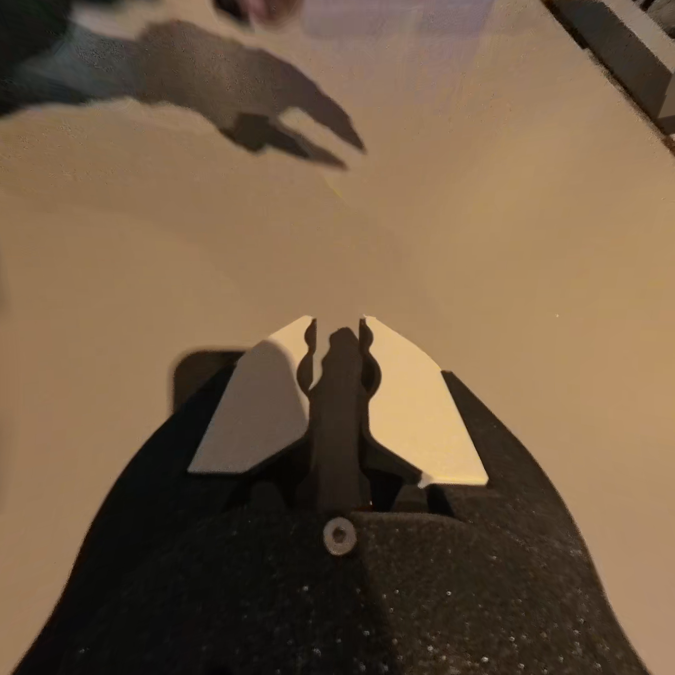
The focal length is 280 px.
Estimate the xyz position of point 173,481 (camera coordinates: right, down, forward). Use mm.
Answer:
(-35, 31, 60)

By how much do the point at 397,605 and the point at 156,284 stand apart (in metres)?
0.181

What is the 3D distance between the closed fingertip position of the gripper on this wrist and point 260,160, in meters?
0.145

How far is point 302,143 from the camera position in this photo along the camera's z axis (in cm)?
21.9

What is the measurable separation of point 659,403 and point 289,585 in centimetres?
26.1

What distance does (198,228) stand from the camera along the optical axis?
0.180 metres

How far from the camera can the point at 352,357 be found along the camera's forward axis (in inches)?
6.54

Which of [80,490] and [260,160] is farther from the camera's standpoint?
[260,160]

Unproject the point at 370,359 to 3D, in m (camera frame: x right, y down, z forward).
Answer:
(0.011, 0.008, 0.096)

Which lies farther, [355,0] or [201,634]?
[355,0]

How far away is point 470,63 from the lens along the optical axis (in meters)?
0.292

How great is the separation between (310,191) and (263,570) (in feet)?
0.702

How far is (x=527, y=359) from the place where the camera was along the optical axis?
183mm

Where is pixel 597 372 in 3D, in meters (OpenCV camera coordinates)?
(0.172, 0.023, 0.187)

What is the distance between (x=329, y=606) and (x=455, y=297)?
0.183 metres

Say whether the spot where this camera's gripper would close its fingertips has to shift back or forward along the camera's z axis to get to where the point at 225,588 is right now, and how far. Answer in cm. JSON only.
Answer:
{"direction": "back", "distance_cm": 10.1}

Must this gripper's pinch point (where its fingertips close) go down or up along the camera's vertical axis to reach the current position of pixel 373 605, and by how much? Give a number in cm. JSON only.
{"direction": "down", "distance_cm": 4.9}

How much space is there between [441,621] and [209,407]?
0.065 m

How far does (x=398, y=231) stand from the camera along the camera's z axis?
0.203 m

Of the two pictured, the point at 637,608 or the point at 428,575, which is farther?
the point at 637,608

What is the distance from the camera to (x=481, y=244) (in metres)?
0.211

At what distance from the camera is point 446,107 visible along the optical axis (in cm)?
26.1

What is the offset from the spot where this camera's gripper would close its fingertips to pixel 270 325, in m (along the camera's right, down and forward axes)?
(-0.039, 0.003, 0.023)

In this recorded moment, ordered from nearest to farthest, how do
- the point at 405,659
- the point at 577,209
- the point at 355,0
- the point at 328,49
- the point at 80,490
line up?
the point at 405,659 → the point at 80,490 → the point at 577,209 → the point at 328,49 → the point at 355,0

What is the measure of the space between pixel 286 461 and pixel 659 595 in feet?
0.723

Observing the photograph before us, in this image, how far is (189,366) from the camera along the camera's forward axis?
0.151 meters

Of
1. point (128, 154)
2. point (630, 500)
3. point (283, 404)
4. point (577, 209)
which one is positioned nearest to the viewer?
point (283, 404)
